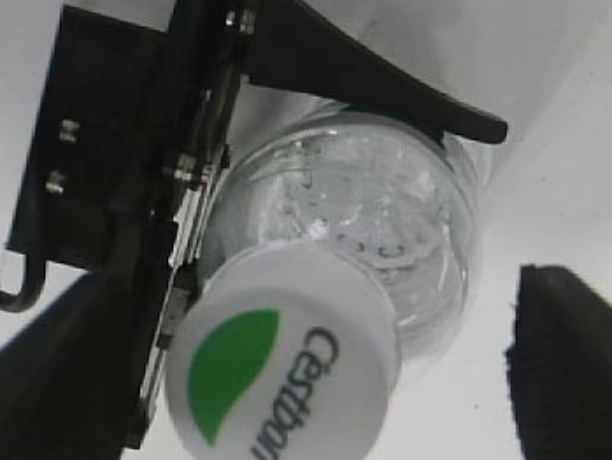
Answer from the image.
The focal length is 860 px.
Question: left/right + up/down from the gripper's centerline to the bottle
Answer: Shift 0.1 inches right and 0.0 inches up.

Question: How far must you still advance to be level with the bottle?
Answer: 0.7 inches more.

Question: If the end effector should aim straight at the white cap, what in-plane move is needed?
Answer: It needs 0.2 inches left and 0.2 inches down.

